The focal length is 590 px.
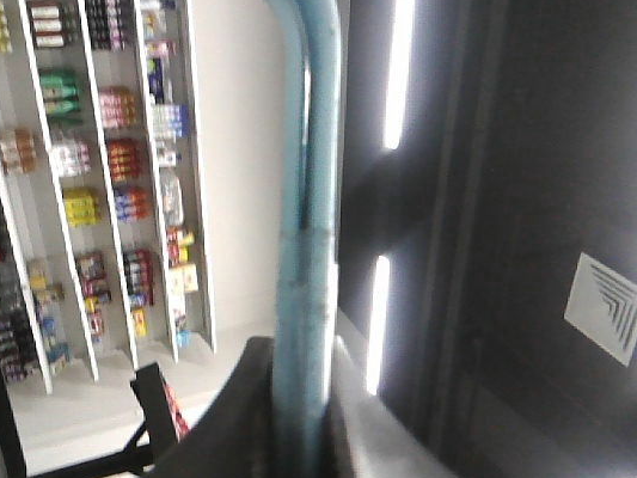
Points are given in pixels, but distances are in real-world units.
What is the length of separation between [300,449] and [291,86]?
0.189ft

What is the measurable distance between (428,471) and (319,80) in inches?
2.59

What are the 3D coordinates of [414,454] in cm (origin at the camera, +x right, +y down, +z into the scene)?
(1.2, 2.8, 7.9)

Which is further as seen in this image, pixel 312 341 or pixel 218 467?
pixel 312 341

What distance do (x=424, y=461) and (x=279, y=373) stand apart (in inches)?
1.22

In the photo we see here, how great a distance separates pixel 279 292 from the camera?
0.343ft

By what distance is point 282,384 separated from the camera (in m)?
0.100

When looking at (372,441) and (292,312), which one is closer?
(372,441)

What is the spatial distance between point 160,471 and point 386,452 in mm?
29

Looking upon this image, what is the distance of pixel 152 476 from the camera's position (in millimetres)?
71

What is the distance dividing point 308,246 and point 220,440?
0.037 meters

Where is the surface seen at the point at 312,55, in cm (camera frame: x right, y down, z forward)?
(-0.1, -3.0, 9.6)

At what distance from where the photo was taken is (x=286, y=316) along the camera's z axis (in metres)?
0.102

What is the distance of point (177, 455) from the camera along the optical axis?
2.98 inches

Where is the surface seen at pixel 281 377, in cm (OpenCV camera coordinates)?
(-0.6, 2.3, 10.0)

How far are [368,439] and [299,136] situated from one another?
5.2cm

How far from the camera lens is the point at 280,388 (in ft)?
0.327

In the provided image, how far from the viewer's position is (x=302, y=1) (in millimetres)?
90

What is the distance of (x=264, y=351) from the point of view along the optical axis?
111mm

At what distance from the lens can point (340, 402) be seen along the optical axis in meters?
0.094
